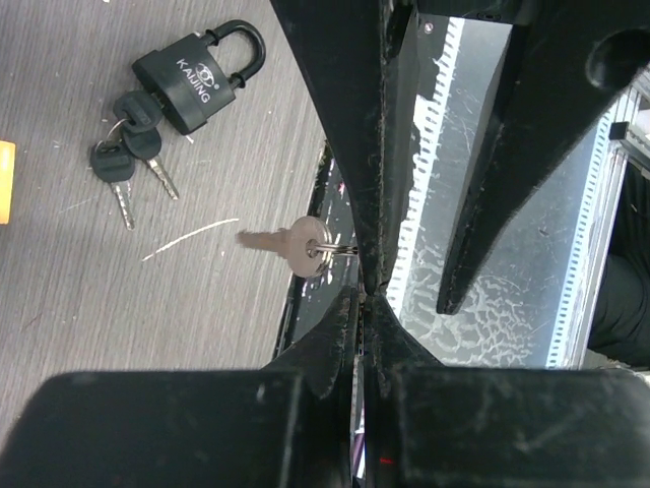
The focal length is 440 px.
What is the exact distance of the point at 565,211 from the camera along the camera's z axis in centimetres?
63.6

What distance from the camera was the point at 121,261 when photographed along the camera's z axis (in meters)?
0.334

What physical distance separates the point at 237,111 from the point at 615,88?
1.101ft

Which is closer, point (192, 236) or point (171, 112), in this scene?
point (171, 112)

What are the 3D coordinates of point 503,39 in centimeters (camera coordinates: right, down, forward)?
(21.7, -24.9, 51.6)

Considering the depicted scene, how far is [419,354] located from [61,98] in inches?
12.26

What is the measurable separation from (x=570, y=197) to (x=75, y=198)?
637 millimetres

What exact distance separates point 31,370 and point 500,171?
34.3 cm

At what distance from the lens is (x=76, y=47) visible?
304mm

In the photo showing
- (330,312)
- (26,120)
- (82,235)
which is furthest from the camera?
(82,235)

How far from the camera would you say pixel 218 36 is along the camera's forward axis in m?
0.336

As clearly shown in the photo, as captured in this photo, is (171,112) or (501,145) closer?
(501,145)

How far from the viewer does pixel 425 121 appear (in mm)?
467

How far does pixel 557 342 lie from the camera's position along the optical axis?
67.1 cm

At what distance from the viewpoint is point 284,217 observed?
0.398 m

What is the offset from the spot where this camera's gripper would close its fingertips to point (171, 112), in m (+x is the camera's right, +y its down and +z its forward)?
(-0.119, -0.112, 0.172)

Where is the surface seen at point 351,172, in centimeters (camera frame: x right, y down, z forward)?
(0.6, -1.4, 8.9)

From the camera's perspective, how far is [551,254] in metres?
0.633

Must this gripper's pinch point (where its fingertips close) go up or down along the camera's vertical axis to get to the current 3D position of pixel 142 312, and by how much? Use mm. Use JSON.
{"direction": "down", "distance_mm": 33}

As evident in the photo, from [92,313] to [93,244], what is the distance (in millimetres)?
50

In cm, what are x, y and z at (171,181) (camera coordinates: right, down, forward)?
(-11.5, -4.7, 34.3)

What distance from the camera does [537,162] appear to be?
7.5cm

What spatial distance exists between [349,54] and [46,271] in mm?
311

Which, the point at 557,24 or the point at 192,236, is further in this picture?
the point at 192,236

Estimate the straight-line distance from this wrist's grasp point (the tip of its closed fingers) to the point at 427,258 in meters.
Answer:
0.361

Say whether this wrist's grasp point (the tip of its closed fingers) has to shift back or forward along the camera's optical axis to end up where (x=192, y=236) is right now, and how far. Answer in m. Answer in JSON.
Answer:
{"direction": "forward", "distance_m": 0.210}

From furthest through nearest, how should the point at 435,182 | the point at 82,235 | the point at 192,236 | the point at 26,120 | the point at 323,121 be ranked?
the point at 435,182, the point at 192,236, the point at 82,235, the point at 26,120, the point at 323,121
